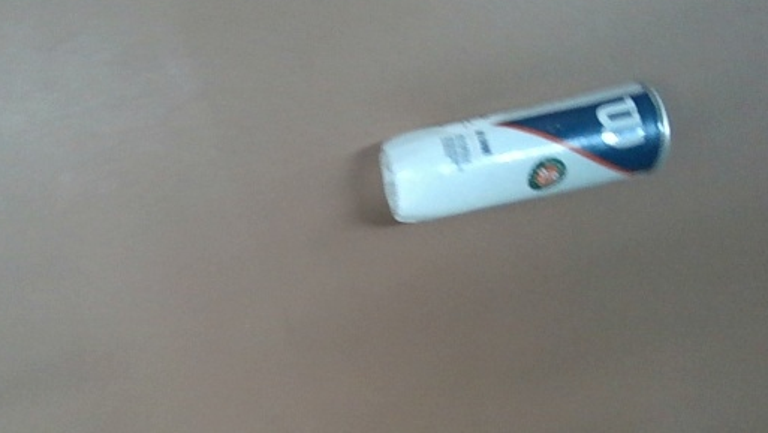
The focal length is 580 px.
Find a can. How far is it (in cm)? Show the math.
Position in the image: (608, 135)
Opposite edges: (385, 184), (668, 122)
Size in pixels = √((668 - 385)² + (184 - 122)²) = 290 px
Actual size ≈ 21.9 cm
Distance from the camera = focal length × actual size / size in pixels = 580 × 21.9 / 290 = 43.8 cm
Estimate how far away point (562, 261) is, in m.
0.553
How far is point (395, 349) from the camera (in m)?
0.579
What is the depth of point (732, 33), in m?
0.489
